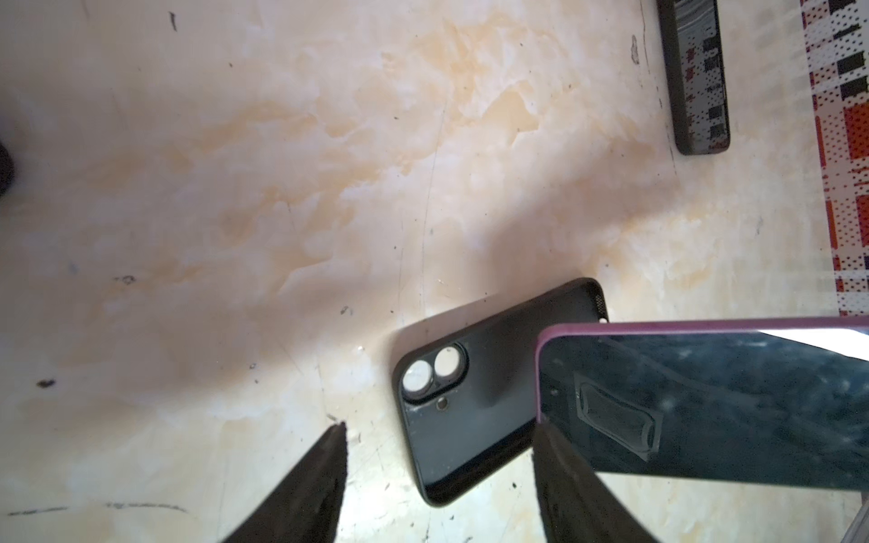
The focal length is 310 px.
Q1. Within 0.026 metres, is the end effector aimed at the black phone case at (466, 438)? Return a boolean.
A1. False

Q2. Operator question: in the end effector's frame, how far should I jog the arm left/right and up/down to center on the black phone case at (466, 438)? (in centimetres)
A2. Right by 1.5 centimetres; down by 6.3 centimetres.

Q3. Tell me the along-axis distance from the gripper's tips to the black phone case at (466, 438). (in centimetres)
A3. Around 4.7 centimetres.

